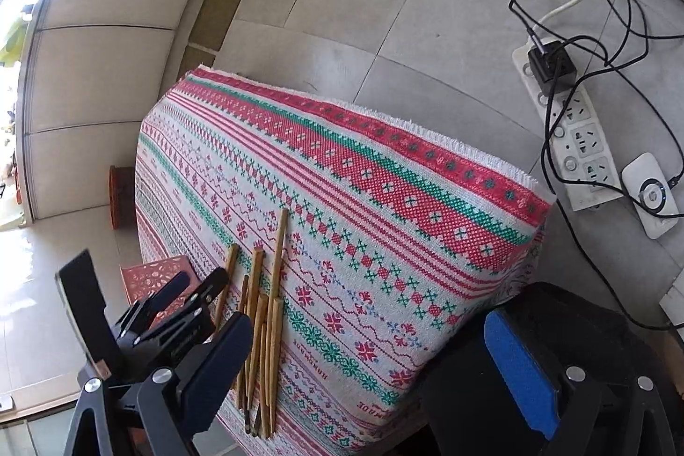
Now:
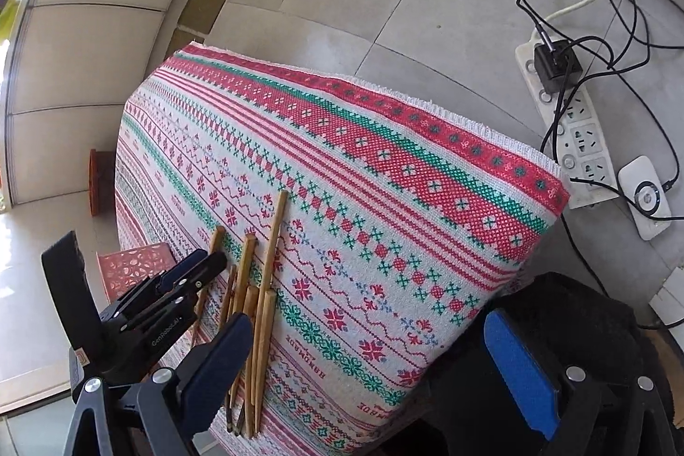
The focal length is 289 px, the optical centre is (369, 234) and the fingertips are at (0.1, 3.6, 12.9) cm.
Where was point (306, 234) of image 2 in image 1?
[304, 246]
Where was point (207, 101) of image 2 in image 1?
[215, 124]
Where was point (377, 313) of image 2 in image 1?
[367, 318]
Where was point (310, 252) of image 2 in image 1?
[309, 262]
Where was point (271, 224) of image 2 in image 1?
[276, 237]
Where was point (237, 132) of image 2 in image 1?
[242, 154]
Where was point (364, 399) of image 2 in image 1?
[363, 398]
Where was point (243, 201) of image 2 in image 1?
[252, 216]
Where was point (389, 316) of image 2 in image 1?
[377, 320]
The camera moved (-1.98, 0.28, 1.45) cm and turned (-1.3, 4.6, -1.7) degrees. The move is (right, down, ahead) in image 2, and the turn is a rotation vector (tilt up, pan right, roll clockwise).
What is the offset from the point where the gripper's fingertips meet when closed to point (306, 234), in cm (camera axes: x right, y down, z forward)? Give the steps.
Same point in image 1: (304, 246)
Lens distortion: small
Corrected for the turn = (304, 246) rotated by (1.3, -4.6, 1.7) degrees = (279, 237)
Parallax in x = 279 - 306 = -27 px
Pixels from centre = 279 - 369 = -90 px
Depth = (focal length * move right - pixels from centre * move ahead) / parallax = (289 * (-1.98) - (-90) * 1.45) / (-27) = (-572.22 - (-130.5)) / (-27) = -441.72 / (-27) = 16.4 cm
Right of the camera = (x - centre x) * depth / focal length = (306 - 369) * 16.4 / 289 = -3.6 cm
Down from the camera = (y - centre y) * depth / focal length = (234 - 234) * 16.4 / 289 = 0.0 cm
From the fingertips = (right, down, depth) - fingertips = (-3.6, 0.0, 16.4) - (0.1, 3.6, 12.9) = (-3.7, -3.6, 3.5) cm
Between the fingers? no
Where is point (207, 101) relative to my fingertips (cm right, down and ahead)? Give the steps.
Same point in image 1: (215, 124)
Lens distortion: too large to triangulate
Depth ≈ 20.4 cm
Right of the camera ≈ -14.2 cm
Down from the camera ≈ -11.7 cm
From the fingertips = (right, down, depth) - fingertips = (-14.2, -11.7, 20.4) - (0.1, 3.6, 12.9) = (-14.3, -15.3, 7.5) cm
Between the fingers? no
